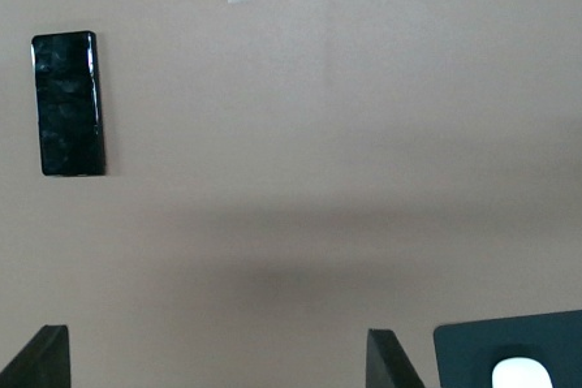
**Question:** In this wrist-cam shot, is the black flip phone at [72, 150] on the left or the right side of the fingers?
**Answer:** Left.

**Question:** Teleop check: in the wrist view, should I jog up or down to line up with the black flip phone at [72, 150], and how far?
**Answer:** Up by 1.0 inches.

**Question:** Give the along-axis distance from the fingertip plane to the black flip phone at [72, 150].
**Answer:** 15.7 inches.

